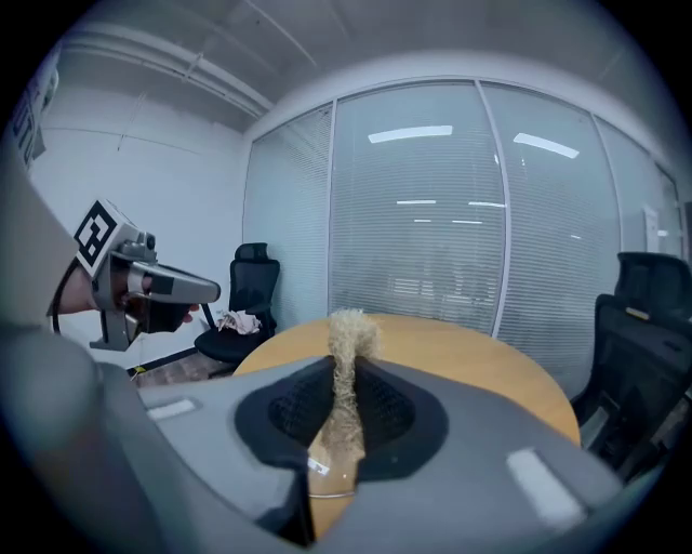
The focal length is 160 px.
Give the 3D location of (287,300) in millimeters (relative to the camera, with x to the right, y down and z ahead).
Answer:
(-535, 212, 1391)

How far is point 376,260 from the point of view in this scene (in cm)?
101.1

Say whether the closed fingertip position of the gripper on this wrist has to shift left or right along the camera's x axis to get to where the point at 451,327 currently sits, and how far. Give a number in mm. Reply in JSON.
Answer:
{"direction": "right", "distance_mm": 538}

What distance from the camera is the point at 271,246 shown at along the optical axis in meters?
1.406

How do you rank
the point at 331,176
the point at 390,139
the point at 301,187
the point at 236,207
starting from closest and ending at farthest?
the point at 390,139 → the point at 331,176 → the point at 301,187 → the point at 236,207

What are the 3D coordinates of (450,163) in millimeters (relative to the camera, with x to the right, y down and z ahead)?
(599, -654, 746)

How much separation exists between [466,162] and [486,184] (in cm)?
16.8

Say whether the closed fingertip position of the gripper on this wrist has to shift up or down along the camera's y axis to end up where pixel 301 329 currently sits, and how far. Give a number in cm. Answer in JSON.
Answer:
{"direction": "down", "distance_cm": 18.1}

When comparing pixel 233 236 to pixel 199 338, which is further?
pixel 233 236

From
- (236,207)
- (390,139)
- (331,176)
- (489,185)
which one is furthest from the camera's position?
(236,207)

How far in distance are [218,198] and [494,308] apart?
256.4 centimetres

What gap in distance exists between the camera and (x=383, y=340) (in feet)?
2.026

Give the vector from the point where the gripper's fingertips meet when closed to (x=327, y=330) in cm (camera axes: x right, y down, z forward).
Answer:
(-8.2, 18.5, 58.8)

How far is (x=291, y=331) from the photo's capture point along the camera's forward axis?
65.6 centimetres

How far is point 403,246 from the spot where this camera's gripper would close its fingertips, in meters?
0.919

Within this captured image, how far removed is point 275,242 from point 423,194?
1231 millimetres

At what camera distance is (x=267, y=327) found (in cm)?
108.8

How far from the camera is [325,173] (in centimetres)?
109.7

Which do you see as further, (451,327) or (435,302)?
(435,302)

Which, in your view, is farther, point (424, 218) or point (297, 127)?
point (297, 127)

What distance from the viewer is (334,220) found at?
111.4 cm

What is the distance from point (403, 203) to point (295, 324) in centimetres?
126.0

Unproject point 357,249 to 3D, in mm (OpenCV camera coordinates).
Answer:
(65, -177, 1062)

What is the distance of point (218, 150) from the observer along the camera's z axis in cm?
129.9

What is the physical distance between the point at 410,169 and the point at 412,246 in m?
0.477

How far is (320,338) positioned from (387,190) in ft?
2.983

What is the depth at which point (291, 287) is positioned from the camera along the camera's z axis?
53.20 inches
